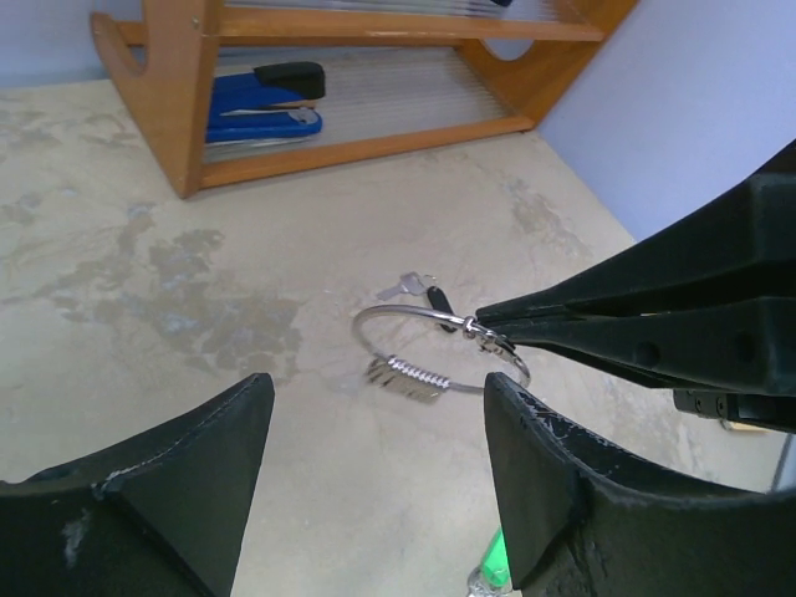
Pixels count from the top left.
Moving the blue stapler the greatest distance sideways to touch a side border, which border, right or left, would it touch?
[A] left
[B] right
-> B
Rotate the picture so its left edge becomes the top. Is the silver key at pixel [413, 282] now below or above the blue stapler?
[A] below
[B] above
-> A
Printing this photo line by line beginning at the top, would the silver key at pixel [413, 282] start printing earlier than the blue stapler?
[A] no
[B] yes
-> A
